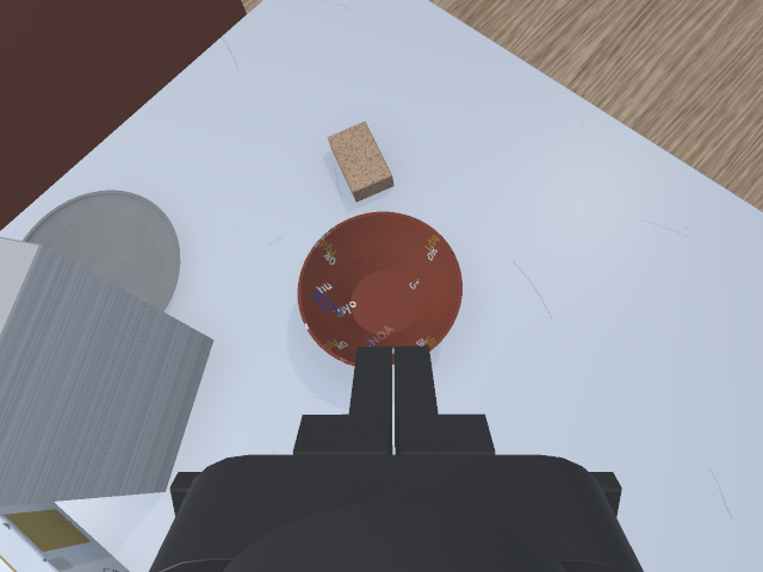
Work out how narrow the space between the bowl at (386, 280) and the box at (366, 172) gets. Approx. 37 millimetres.
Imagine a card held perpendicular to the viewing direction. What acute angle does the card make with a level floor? Approx. 19 deg.
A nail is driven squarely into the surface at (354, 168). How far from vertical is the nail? Approx. 0 deg.
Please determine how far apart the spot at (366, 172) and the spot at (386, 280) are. Approx. 87 millimetres.
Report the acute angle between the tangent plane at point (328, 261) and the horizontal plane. Approx. 52 deg.
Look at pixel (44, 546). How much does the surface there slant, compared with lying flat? Approx. 90 deg.
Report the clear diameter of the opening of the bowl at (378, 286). Approx. 108 millimetres.
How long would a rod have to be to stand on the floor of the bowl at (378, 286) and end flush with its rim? Approx. 36 millimetres.
